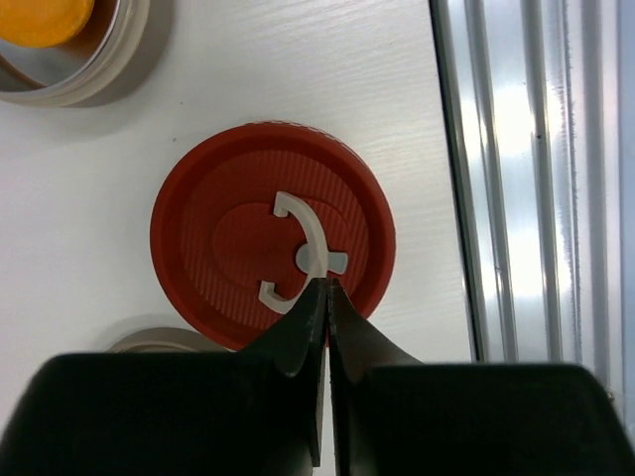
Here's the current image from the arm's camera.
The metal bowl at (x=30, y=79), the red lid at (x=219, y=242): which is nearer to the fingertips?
The red lid.
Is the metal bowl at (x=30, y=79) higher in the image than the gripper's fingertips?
Yes.
